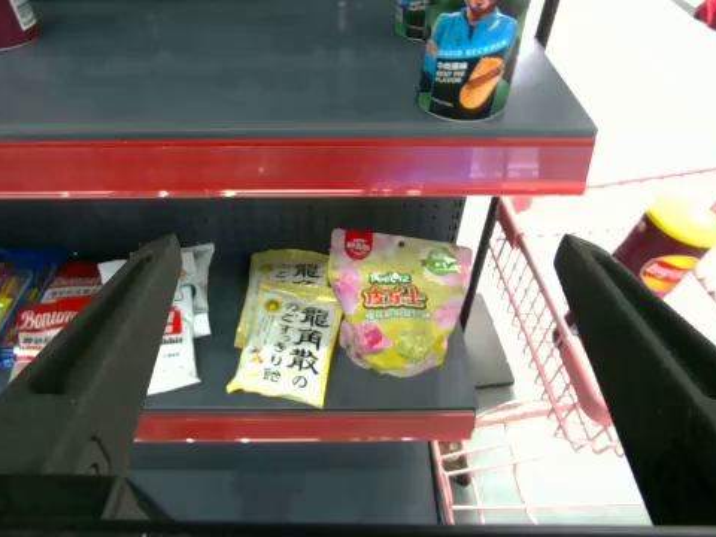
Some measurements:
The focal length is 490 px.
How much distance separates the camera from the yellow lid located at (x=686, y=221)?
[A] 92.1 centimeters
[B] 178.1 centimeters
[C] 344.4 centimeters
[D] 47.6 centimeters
D
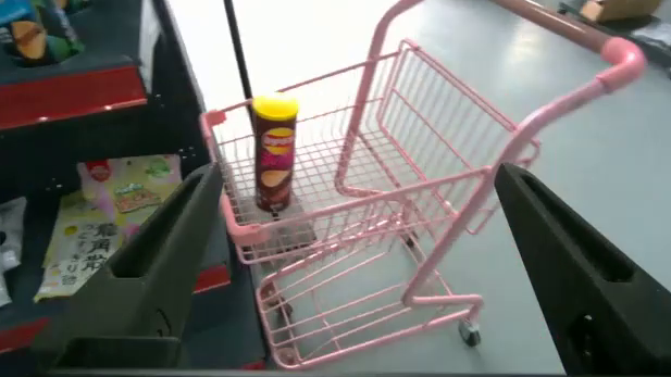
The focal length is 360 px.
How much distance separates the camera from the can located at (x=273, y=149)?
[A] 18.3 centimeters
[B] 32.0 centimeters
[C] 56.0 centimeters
C
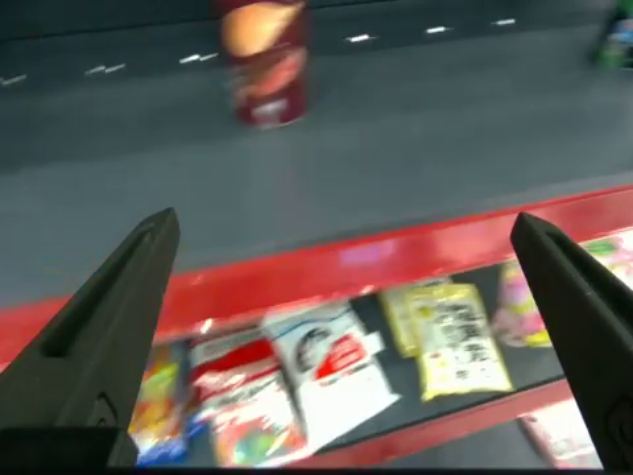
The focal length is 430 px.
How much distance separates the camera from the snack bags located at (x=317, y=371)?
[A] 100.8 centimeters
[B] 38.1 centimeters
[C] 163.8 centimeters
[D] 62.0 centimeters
D
